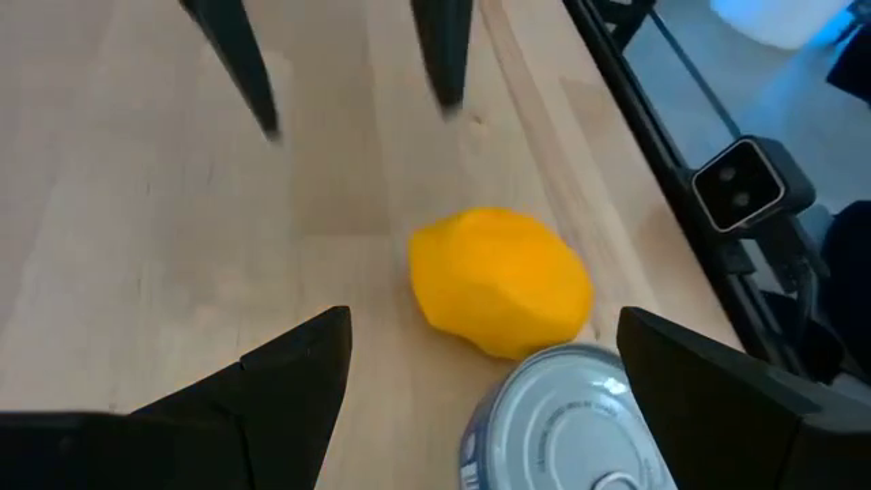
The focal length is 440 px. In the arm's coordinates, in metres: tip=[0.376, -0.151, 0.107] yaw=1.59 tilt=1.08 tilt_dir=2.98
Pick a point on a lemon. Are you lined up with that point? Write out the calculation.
Lemon: at (500, 278)
Where the gripper would land if lowered straight down: (396, 435)
Error right in the picture: about 0.028 m
Error up in the picture: about 0.050 m
Picture right, in the arm's axes = (cos(yaw), sin(yaw)) = (cos(1.59), sin(1.59)) = (-0.019, 1.000)
Picture up, in the arm's axes = (-sin(yaw), cos(yaw)) = (-1.000, -0.019)
Move = error right * picture right + error up * picture up = 0.028 * (-0.019, 1.000) + 0.050 * (-1.000, -0.019) = (-0.051, 0.027) m
New position = tip + move = (0.376, -0.151) + (-0.051, 0.027) = (0.325, -0.124) m
Length of the move = sqrt((-0.051)^2 + 0.027^2) = 0.058 m
Lined up (within 0.02 m)? 0.058 >= 0.02, so no
